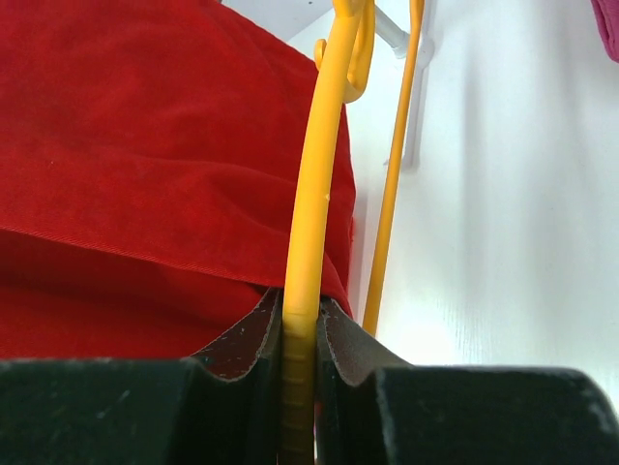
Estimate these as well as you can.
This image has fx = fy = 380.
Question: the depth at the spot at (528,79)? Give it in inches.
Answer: 16

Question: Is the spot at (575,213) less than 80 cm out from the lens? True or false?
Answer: True.

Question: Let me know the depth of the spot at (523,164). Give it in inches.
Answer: 16

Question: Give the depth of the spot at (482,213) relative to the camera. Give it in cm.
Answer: 42

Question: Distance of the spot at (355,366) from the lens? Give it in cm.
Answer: 7

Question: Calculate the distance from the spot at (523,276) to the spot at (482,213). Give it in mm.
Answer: 83

